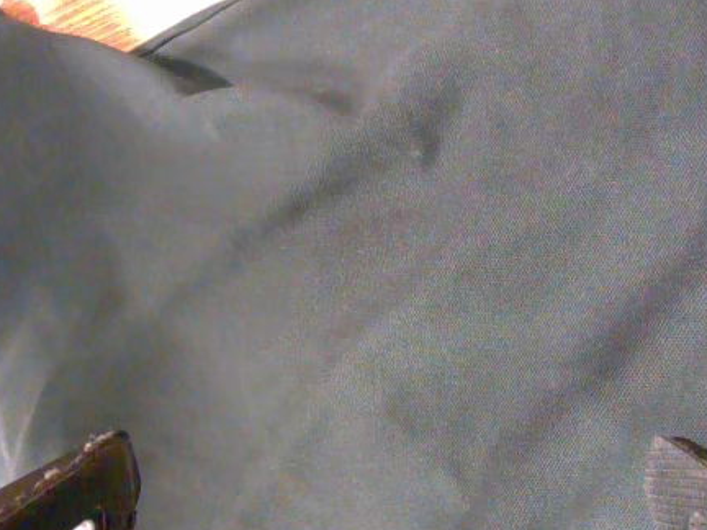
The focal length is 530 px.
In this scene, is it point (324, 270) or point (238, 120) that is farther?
point (238, 120)

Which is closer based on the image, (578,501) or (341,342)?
(578,501)

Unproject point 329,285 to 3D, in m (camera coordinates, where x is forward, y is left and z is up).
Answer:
(0.209, 0.009, -0.008)

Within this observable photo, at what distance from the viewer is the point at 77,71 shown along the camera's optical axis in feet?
0.933

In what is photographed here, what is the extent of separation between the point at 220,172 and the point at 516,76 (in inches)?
5.17

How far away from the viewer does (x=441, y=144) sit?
0.182 metres

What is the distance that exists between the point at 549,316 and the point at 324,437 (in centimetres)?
10.2

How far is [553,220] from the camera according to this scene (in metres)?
0.163

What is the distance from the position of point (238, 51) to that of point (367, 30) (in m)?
0.063

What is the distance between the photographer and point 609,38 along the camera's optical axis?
15.3 centimetres

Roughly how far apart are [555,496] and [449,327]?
6.4 cm

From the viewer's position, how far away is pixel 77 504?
0.264 ft

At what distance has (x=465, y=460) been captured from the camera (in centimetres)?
18.1

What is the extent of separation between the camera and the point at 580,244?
159mm

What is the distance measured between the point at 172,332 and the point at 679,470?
0.221 metres

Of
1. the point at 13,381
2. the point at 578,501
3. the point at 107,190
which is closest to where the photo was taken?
the point at 578,501

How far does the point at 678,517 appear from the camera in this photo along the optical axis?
0.081m

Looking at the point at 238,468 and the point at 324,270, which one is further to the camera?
the point at 238,468

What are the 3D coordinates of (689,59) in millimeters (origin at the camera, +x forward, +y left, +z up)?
(142, -96, 59)

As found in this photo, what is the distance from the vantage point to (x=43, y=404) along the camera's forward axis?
0.311 m

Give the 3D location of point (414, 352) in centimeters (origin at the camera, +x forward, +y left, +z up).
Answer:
(19.0, -2.3, -3.2)

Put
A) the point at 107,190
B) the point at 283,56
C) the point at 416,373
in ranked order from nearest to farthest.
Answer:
the point at 416,373 < the point at 283,56 < the point at 107,190

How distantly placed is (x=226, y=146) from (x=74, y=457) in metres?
0.171
